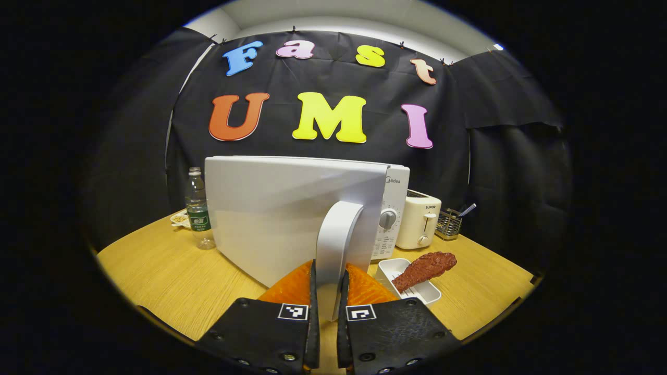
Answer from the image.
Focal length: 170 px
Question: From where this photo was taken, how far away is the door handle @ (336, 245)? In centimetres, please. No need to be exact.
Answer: roughly 10 centimetres

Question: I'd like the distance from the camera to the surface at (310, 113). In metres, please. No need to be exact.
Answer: roughly 0.68 metres

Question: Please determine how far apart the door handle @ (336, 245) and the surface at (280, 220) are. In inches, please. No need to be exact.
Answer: roughly 3 inches

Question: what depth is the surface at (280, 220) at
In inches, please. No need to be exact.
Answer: roughly 6 inches

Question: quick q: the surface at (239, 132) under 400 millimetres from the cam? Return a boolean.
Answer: false

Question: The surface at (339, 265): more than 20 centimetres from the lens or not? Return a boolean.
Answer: false

